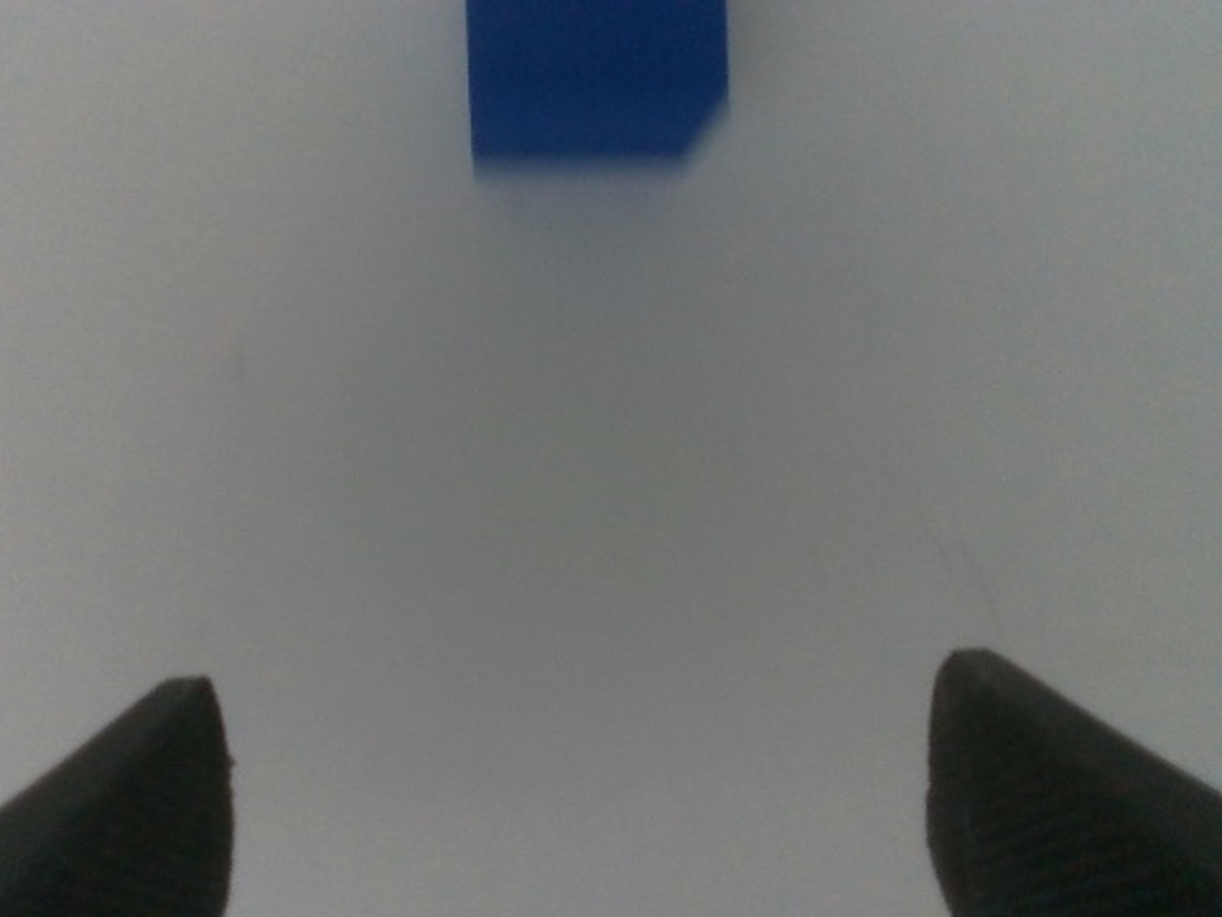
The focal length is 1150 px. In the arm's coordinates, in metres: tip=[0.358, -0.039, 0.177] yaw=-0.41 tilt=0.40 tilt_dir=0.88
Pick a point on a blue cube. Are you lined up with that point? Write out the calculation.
Blue cube: at (594, 72)
Where the gripper would land: (502, 610)
Offset right in the image ~ 0.016 m
Offset up in the image ~ 0.103 m
Image right, in the arm's axes = (cos(yaw), sin(yaw)) = (cos(-0.41), sin(-0.41)) = (0.917, -0.399)
Image up, in the arm's axes = (-sin(yaw), cos(yaw)) = (0.399, 0.917)
Move = offset right * image right + offset up * image up = 0.016 * (0.917, -0.399) + 0.103 * (0.399, 0.917) = (0.056, 0.088) m
New position = tip + move = (0.358, -0.039) + (0.056, 0.088) = (0.414, 0.049) m
Length of the move = sqrt(0.056**2 + 0.088**2) = 0.104 m
Lined up (within 0.02 m)? 0.104 >= 0.02, so no
